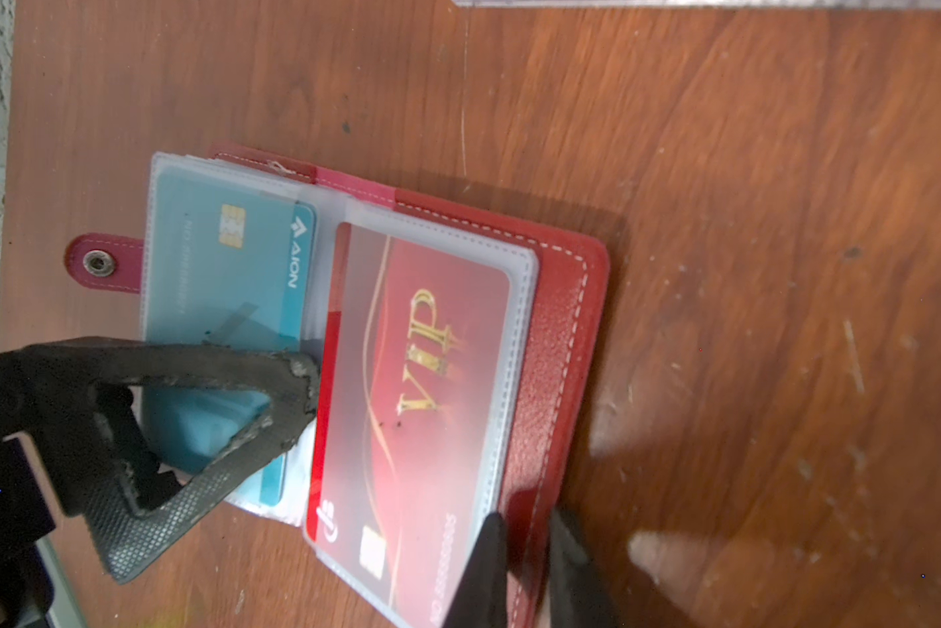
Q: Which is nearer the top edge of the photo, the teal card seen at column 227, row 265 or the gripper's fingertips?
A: the teal card seen at column 227, row 265
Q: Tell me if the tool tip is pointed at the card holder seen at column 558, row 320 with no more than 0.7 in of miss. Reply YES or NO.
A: NO
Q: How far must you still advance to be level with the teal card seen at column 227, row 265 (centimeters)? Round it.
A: 6 cm
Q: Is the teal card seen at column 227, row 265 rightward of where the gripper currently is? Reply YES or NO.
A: NO
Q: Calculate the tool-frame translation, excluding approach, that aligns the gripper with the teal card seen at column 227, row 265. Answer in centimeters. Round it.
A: left by 9 cm, up by 3 cm
